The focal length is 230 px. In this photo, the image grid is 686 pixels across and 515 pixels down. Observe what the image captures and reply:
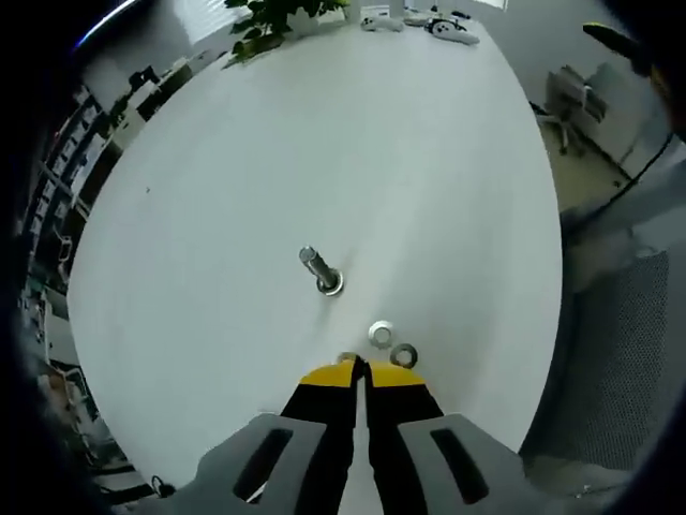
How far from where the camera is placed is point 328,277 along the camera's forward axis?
0.148 m

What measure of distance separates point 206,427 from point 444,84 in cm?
53.9

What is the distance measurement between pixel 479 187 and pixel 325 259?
0.521 ft

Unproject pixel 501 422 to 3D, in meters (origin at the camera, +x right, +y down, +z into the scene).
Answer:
(0.114, 0.127, 0.118)

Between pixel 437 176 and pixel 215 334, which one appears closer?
pixel 215 334

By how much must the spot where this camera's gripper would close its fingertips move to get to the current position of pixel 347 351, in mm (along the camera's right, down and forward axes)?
(-4, 14, 30)

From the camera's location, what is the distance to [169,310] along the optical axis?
181mm

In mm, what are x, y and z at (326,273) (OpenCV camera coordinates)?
(-19, 7, 140)

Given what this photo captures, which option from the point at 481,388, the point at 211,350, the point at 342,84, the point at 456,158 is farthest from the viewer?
the point at 342,84

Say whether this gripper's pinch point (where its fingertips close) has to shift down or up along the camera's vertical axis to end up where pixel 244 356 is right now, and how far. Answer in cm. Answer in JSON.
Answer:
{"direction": "down", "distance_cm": 2.8}

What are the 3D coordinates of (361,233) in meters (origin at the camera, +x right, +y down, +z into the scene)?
(0.004, -0.023, 0.183)

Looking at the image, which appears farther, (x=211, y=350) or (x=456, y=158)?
(x=456, y=158)

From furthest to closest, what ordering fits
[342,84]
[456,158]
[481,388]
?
[342,84] > [456,158] > [481,388]

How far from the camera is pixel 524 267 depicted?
0.515 feet

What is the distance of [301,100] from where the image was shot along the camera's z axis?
0.877 ft

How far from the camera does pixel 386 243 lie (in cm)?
17.8

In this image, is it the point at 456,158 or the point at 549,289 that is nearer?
the point at 549,289

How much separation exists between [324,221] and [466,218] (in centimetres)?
12.4

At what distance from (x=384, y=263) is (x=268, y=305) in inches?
3.88

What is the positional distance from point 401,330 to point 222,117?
434mm

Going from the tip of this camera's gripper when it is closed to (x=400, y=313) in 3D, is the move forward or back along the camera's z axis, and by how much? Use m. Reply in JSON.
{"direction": "forward", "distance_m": 0.035}

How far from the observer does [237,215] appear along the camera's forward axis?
0.675 feet

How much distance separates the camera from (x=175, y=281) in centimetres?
19.1

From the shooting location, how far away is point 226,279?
0.603 ft

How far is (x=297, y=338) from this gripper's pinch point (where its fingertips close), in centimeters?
5.7

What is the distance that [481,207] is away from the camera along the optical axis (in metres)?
0.179

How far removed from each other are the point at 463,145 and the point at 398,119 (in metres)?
0.082
